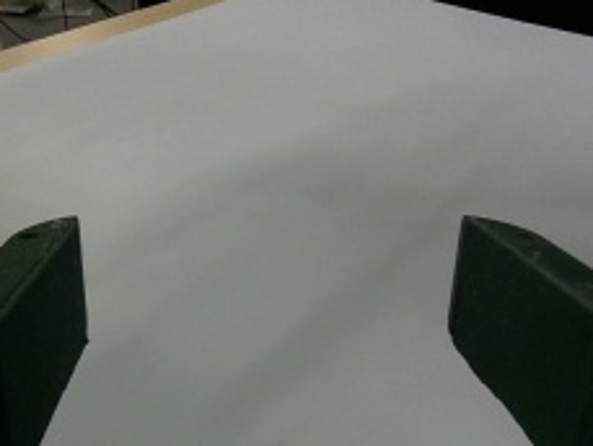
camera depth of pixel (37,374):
3.0 inches.
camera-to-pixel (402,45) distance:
18.6 inches.
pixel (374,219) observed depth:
11.9 inches.
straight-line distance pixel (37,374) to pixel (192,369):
6.6 inches.
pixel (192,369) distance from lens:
9.3 inches.
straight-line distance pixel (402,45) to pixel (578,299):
16.8 inches.
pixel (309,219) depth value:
12.1 inches.
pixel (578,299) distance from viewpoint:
3.0 inches.
